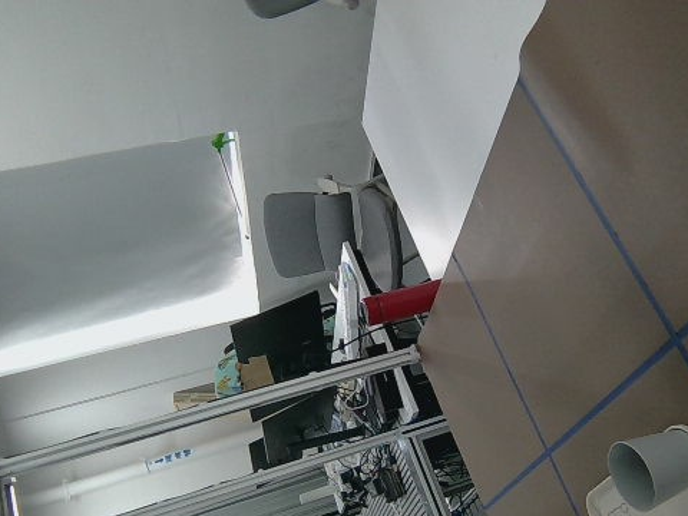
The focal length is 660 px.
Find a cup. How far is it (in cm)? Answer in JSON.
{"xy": [655, 466], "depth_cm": 67.7}
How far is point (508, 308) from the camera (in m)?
1.066
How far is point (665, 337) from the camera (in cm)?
72.5
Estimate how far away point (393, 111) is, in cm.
158.3
